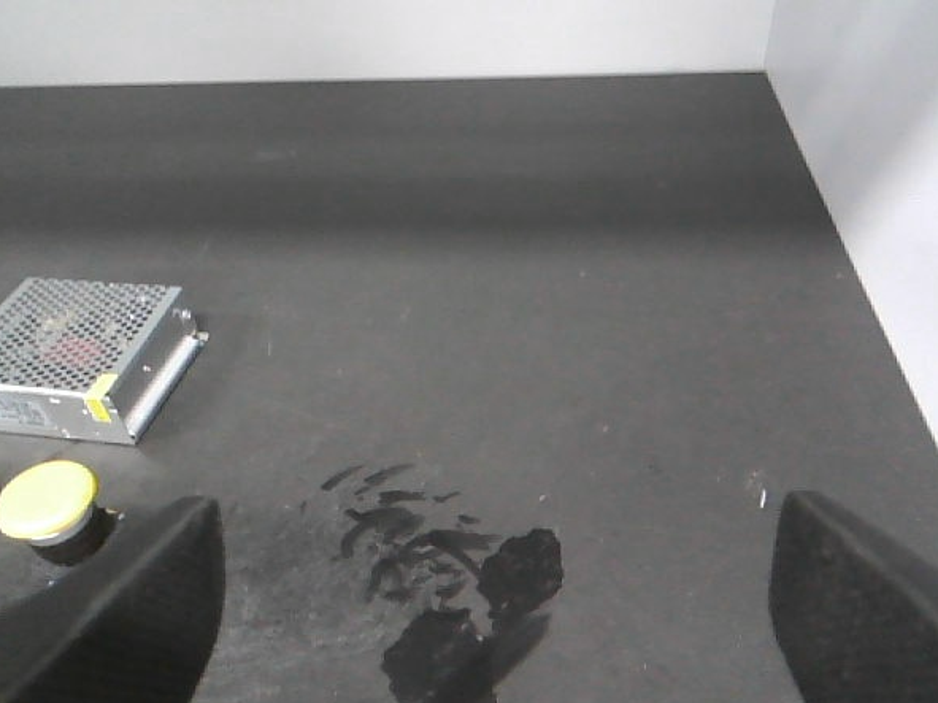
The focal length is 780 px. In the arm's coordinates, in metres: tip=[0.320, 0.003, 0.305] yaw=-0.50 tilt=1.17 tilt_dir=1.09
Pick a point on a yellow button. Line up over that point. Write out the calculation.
Yellow button: pixel (45, 500)
Where the gripper would land: below the image
Gap right in the image ~ -0.196 m
Gap up in the image ~ 0.130 m
Image right, in the arm's axes = (cos(yaw), sin(yaw)) = (cos(-0.50), sin(-0.50)) = (0.878, -0.479)
Image up, in the arm's axes = (-sin(yaw), cos(yaw)) = (0.479, 0.878)
Move = gap right * image right + gap up * image up = -0.196 * (0.878, -0.479) + 0.130 * (0.479, 0.878) = (-0.110, 0.208) m
Target = tip + move = (0.320, 0.003) + (-0.110, 0.208) = (0.210, 0.211) m
Length of the move = sqrt((-0.110)**2 + 0.208**2) = 0.235 m
Lined up to begin with (within 0.02 m)? 0.235 >= 0.02, so no
